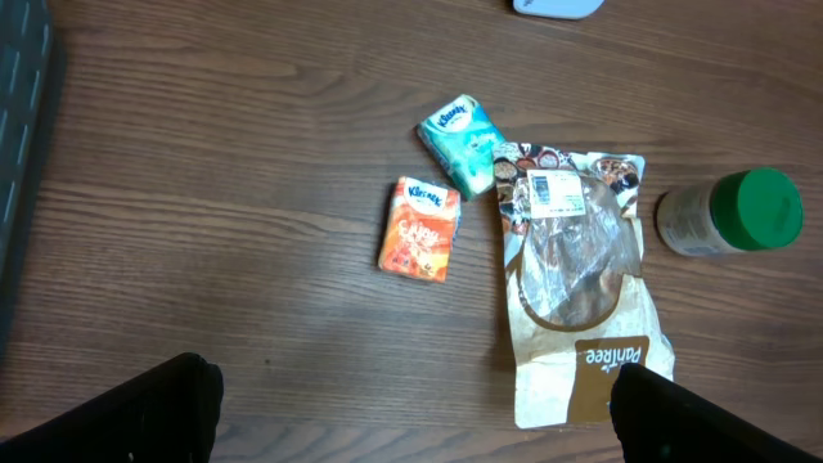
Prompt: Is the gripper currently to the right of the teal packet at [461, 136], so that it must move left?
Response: nope

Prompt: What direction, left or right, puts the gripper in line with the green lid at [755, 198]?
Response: right

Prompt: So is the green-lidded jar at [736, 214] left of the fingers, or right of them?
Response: right

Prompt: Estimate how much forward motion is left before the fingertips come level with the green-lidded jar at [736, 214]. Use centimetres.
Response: 22.8

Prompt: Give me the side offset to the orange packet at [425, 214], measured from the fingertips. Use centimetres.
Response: right by 0.9

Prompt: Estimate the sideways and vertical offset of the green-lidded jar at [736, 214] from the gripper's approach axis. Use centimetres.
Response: right by 25.4 and down by 5.7

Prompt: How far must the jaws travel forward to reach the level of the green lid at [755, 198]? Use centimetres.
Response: 23.7

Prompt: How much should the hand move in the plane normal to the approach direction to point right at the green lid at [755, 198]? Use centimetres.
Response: right by 27.2 and down by 4.8

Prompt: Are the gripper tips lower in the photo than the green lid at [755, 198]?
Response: yep

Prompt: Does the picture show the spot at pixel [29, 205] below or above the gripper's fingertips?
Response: above

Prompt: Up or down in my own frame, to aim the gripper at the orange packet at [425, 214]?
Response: down

